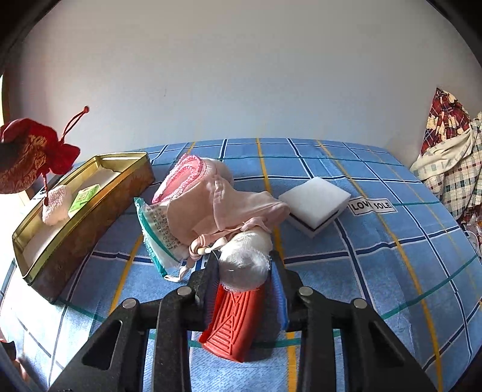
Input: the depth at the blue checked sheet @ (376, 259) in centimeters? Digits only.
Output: 15.6
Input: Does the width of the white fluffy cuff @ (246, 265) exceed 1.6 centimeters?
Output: Yes
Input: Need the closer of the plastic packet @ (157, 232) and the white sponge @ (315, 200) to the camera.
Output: plastic packet
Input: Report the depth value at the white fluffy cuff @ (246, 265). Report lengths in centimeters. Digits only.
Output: 10.3
